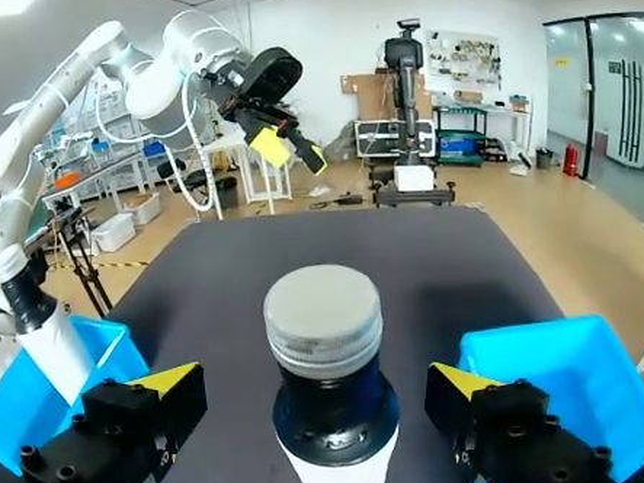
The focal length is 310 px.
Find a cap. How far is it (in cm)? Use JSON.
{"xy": [322, 307], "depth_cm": 9.9}
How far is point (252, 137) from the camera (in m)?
0.29
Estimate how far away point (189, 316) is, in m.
0.39
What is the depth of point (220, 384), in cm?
29.8
